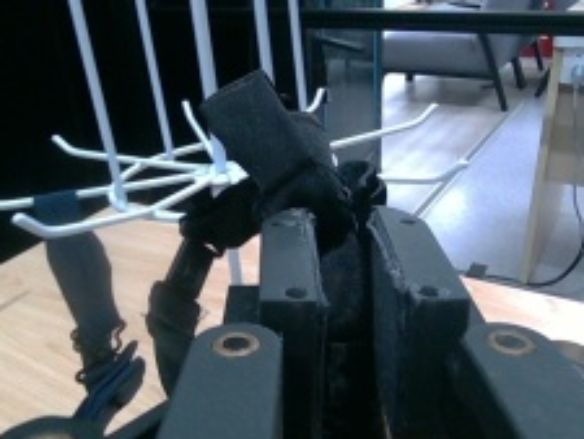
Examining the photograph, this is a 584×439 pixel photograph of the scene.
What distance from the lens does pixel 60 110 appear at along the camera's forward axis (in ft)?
4.46

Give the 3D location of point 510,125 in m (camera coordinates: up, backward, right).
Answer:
(0.472, -2.855, 1.106)

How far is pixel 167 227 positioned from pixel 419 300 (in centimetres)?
60.6

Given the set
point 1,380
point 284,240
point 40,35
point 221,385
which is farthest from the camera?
point 40,35

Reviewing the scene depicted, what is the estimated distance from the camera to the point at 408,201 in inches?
85.78

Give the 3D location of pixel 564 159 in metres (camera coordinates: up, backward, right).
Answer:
(0.151, -1.423, 0.691)

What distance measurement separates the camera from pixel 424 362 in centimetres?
7.6

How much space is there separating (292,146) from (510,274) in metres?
1.70

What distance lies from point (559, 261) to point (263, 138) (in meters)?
1.82

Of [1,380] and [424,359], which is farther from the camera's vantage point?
[1,380]

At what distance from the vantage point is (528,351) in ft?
0.23

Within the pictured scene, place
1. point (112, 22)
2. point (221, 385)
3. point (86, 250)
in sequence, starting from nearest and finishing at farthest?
point (221, 385) < point (86, 250) < point (112, 22)

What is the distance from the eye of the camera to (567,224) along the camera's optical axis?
1915 mm

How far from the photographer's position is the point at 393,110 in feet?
10.53

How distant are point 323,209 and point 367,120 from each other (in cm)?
200.1

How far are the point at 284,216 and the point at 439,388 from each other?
42 mm

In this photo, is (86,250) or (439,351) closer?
(439,351)

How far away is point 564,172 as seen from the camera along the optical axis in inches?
56.63

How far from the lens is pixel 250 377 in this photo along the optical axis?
64 mm

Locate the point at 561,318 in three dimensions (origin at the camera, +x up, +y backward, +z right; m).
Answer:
(-0.083, -0.467, 0.226)

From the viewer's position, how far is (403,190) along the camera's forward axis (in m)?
2.26

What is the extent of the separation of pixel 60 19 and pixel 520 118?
2382mm

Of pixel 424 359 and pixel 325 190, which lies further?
pixel 325 190
